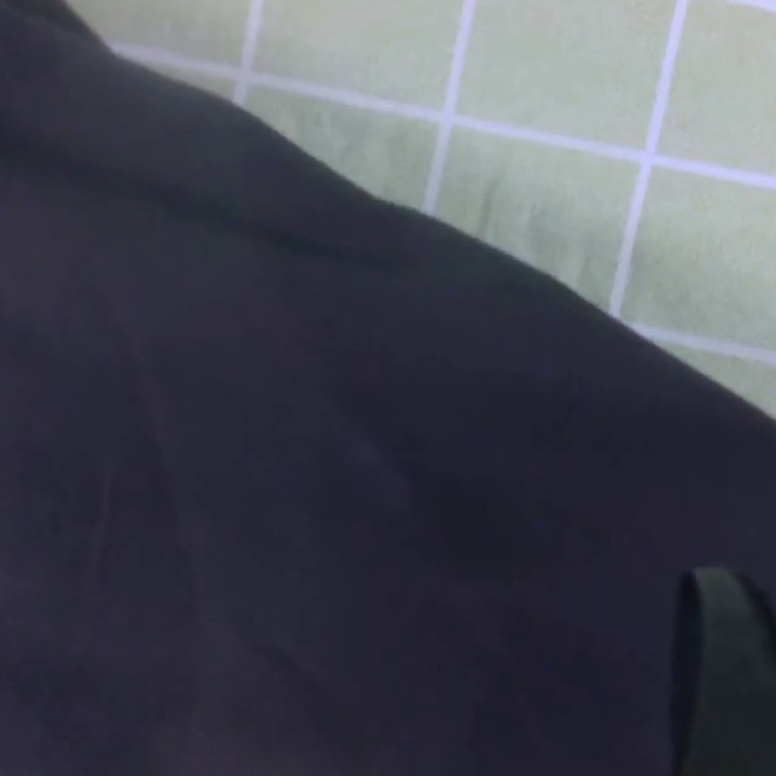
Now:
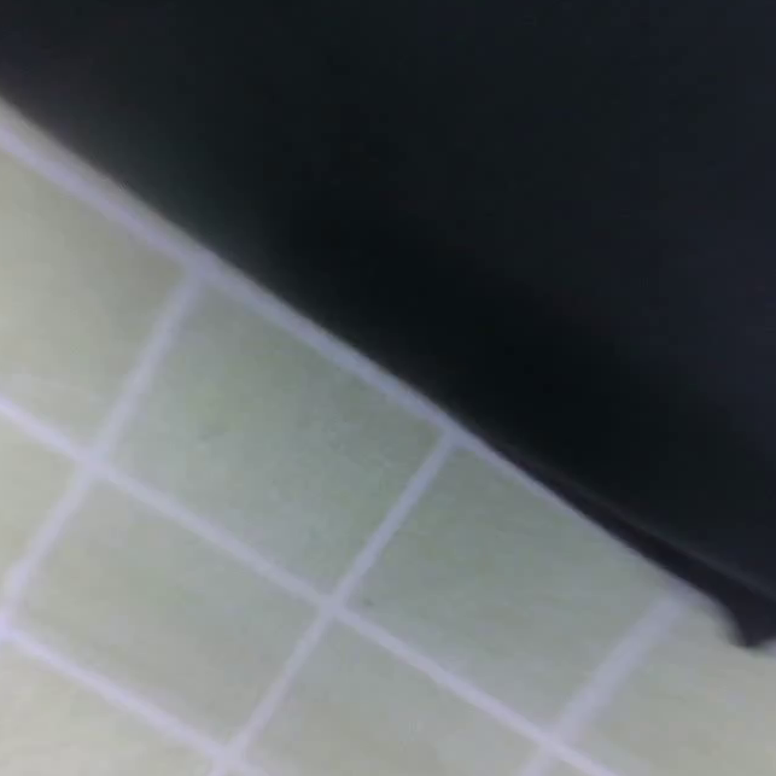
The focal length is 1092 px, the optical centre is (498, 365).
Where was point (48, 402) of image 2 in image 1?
out of view
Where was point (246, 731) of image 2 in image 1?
out of view
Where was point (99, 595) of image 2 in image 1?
out of view
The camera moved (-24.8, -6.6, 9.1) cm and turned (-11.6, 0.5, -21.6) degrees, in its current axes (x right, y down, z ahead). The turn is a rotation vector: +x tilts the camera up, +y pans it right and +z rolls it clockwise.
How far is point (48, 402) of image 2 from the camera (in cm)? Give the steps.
Same point in image 1: out of view, so can't triangulate
Depth ≈ 18.4 cm
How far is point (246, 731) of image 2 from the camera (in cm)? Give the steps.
Same point in image 1: out of view, so can't triangulate
Depth ≈ 20.1 cm
